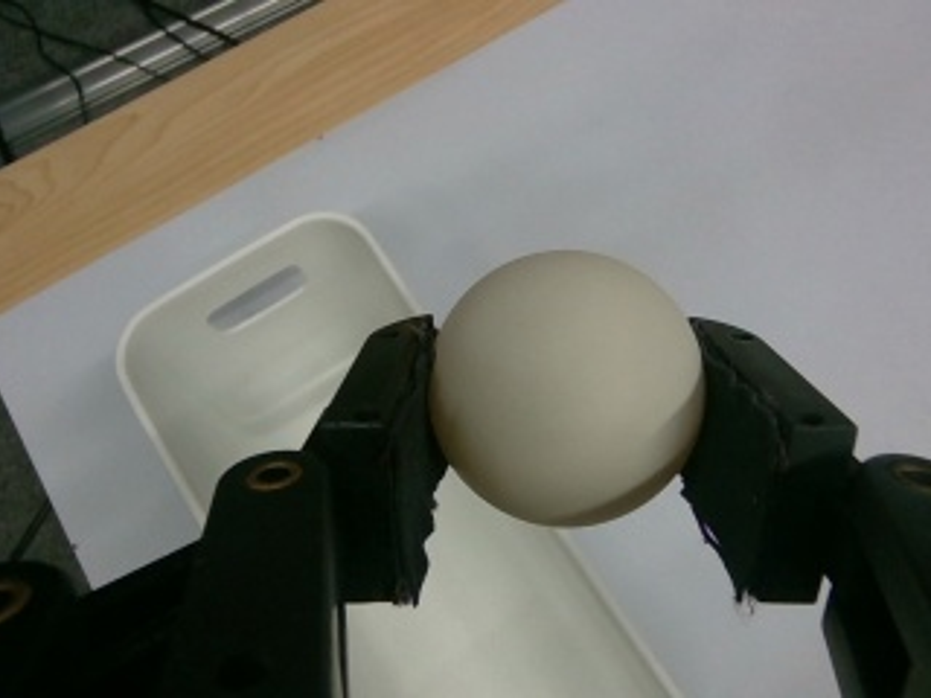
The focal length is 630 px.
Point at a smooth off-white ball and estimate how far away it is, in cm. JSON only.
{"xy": [565, 399], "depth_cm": 8.3}
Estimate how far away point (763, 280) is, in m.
0.321
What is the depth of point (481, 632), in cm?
27.6
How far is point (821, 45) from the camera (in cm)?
35.9
